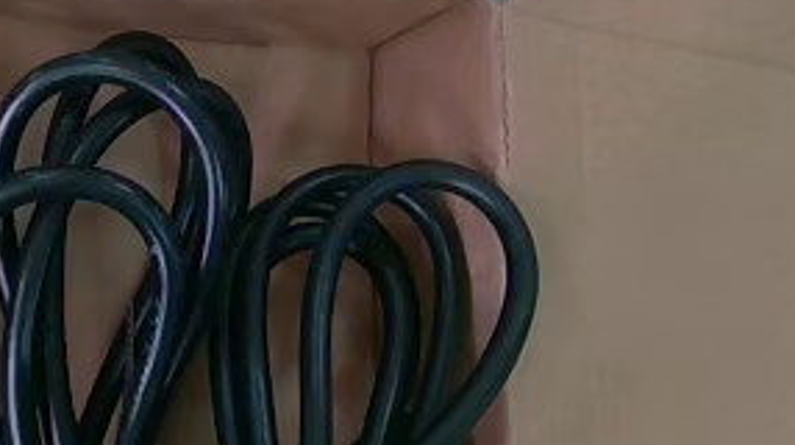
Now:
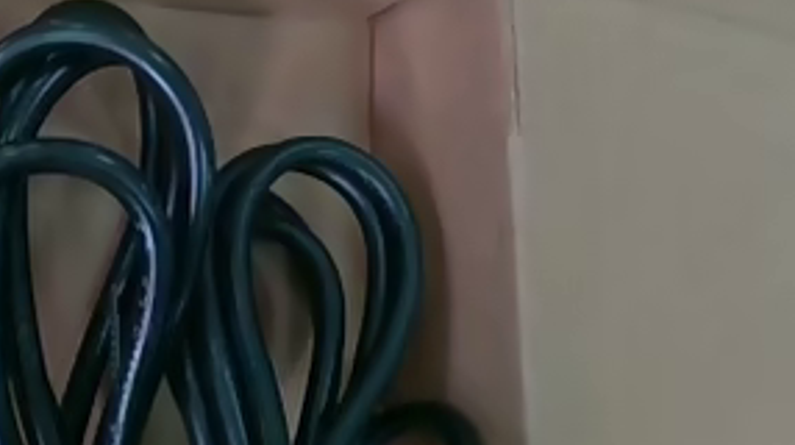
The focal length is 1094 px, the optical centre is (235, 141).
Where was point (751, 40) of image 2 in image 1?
[741, 73]
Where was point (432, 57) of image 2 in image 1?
[427, 90]
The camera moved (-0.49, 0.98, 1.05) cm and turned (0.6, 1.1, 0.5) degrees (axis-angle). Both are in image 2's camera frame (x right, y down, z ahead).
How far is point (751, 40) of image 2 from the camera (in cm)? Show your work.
In image 1: (741, 73)
Lens distortion: small
Corrected for the turn = (741, 73) rotated by (-0.6, -1.1, -0.5) degrees = (715, 81)
Disparity in y = 81 - 40 = 41 px
Pixels from centre = 81 - 141 = -60 px
Depth = (focal length × move down - pixels from centre × move ahead) / disparity = (1094 × 0.98 - (-60) × 1.05) / 41 = (1072.12 - (-63)) / 41 = 1135.12 / 41 = 27.7 cm
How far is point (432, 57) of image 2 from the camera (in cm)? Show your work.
In image 1: (427, 90)
Lens distortion: small
Corrected for the turn = (427, 90) rotated by (-0.6, -1.1, -0.5) degrees = (405, 100)
Disparity in y = 100 - 57 = 43 px
Pixels from centre = 100 - 141 = -41 px
Depth = (focal length × move down - pixels from centre × move ahead) / disparity = (1094 × 0.98 - (-41) × 1.05) / 43 = (1072.12 - (-43.05)) / 43 = 1115.17 / 43 = 25.9 cm
